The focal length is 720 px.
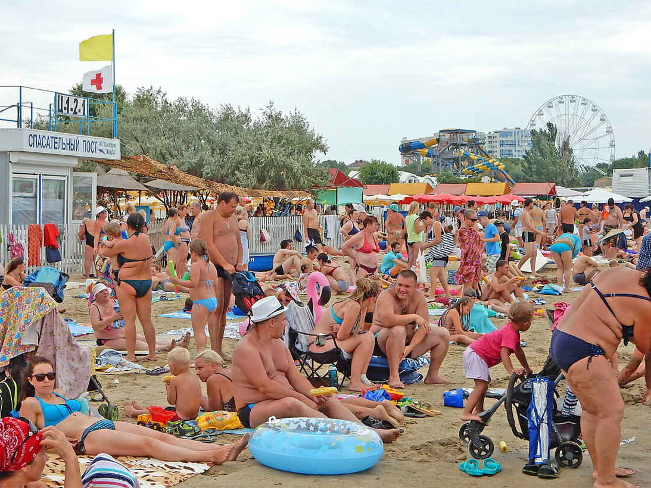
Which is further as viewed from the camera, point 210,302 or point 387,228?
point 387,228

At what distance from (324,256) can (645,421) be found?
272 inches

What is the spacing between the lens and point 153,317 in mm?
11111

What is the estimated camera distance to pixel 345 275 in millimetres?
13705

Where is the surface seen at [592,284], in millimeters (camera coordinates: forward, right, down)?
(4063, 1502, 229)

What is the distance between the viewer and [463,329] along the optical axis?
917cm

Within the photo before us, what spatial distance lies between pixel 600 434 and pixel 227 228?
4.71 meters

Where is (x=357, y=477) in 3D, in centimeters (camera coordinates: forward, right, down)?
(448, 20, 145)

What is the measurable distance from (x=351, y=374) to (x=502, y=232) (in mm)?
8849

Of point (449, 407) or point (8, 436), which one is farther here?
point (449, 407)

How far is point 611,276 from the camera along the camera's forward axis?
13.1 ft

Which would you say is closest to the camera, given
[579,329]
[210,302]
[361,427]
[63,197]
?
[579,329]

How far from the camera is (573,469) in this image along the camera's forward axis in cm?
459

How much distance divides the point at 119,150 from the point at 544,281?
38.5 feet

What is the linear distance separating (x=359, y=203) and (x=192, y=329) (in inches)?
1013

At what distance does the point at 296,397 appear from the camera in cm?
510

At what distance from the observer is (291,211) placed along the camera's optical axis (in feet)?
102

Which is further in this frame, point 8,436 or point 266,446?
point 266,446

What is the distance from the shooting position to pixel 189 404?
5401mm

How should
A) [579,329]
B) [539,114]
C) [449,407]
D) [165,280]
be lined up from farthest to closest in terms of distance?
[539,114] → [165,280] → [449,407] → [579,329]

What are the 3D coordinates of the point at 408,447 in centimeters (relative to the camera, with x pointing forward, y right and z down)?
(513, 59, 144)

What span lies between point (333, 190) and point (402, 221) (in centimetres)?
1787

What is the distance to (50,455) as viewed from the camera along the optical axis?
15.4 feet
